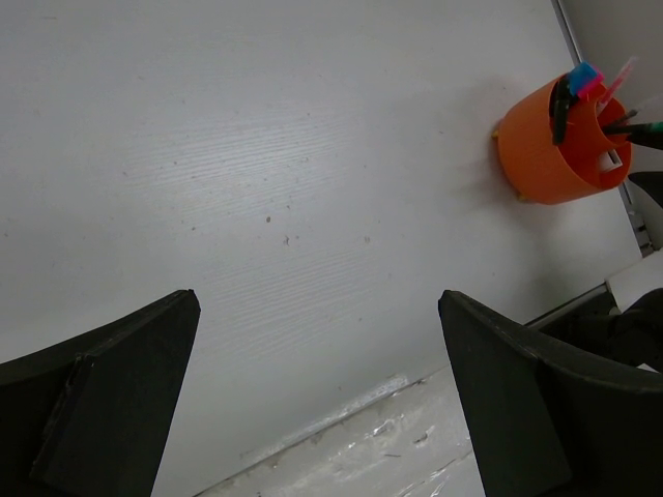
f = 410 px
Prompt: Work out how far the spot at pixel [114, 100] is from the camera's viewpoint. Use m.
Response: Looks like 0.353 meters.

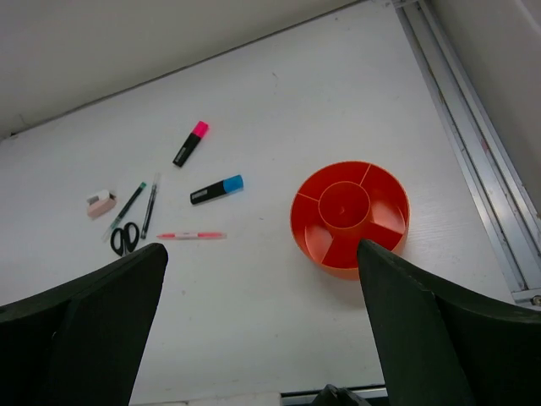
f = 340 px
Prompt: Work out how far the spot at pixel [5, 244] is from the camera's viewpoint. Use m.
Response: Looks like 0.763 meters.

